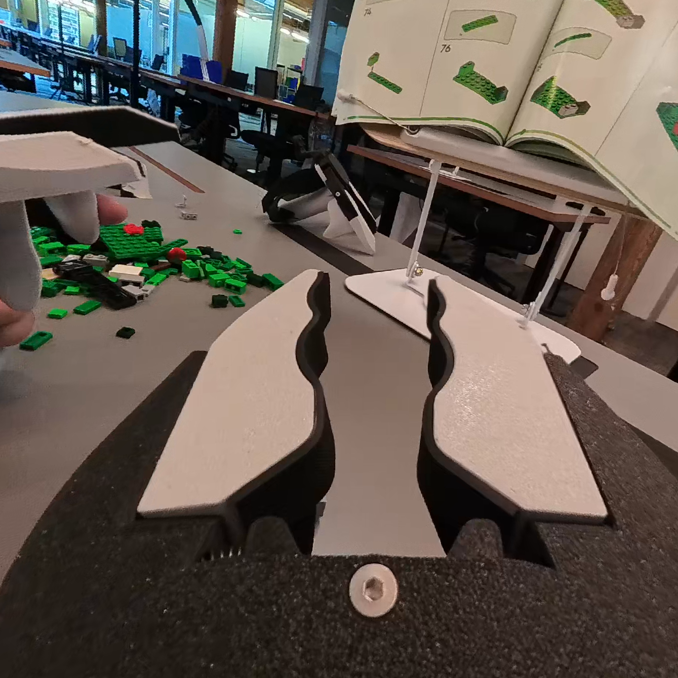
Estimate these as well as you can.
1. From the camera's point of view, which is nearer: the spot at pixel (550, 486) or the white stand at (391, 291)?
The spot at pixel (550, 486).
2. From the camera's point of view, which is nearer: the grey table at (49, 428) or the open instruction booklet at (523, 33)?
The grey table.
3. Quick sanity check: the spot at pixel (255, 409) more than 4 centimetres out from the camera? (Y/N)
Y.
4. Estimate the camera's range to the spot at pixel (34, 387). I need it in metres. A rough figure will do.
0.23 metres.
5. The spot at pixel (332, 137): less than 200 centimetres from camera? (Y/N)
N.
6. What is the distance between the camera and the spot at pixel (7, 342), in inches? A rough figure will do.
8 inches.
